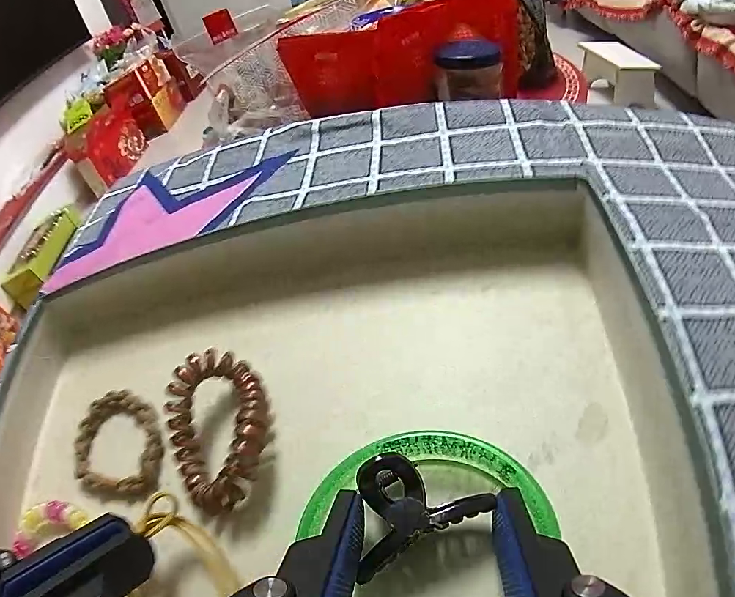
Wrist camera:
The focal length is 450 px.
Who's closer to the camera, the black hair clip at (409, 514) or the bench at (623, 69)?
The black hair clip
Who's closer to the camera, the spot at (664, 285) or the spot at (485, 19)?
The spot at (664, 285)
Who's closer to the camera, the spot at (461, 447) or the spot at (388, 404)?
The spot at (461, 447)
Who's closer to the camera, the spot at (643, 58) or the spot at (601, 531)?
The spot at (601, 531)
